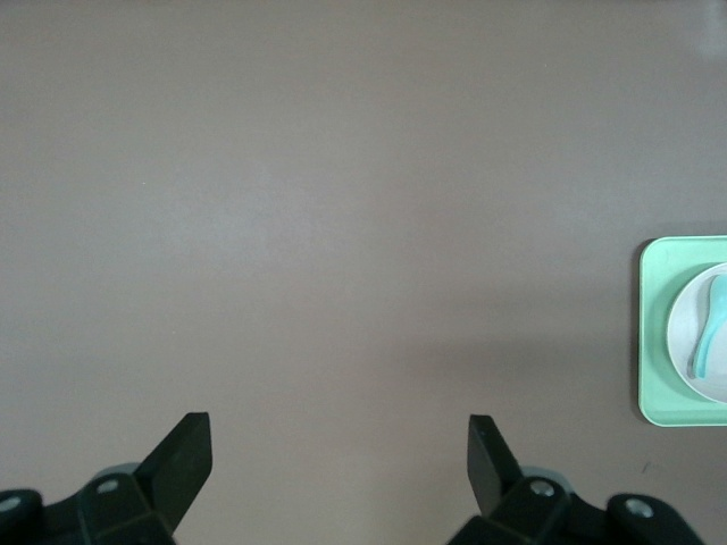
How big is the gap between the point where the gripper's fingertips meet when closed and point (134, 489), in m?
0.076

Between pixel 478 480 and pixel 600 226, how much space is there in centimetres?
57.1

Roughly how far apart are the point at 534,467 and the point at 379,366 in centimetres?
26.4

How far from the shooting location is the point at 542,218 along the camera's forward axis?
2.001ft

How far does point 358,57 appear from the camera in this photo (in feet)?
1.986

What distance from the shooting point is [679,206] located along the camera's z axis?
605 mm

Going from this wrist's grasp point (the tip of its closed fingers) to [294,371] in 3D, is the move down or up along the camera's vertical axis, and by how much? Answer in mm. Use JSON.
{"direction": "down", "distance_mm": 72}

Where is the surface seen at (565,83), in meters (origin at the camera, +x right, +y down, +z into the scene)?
(0.273, -0.267, 0.602)

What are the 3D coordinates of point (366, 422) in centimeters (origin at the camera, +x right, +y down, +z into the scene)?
(-0.1, 20.7, 62.6)

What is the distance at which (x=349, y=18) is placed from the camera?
0.603 m

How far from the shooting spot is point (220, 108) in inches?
24.08

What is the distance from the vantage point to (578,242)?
610mm

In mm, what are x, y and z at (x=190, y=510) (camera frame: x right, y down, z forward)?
(-258, 340, 637)

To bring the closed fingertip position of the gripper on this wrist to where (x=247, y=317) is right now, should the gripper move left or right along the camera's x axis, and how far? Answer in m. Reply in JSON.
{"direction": "left", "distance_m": 0.160}

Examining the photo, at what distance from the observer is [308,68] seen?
0.607 metres

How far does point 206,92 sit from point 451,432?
0.589m

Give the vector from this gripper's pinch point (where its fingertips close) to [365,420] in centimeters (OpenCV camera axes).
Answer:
(0.8, 14.2, 46.1)

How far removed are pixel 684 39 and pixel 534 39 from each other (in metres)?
0.202

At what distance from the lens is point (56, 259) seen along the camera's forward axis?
624 mm

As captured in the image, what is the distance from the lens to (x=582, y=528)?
0.098 meters

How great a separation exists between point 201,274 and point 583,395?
1.859 ft

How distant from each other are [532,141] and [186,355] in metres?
0.572
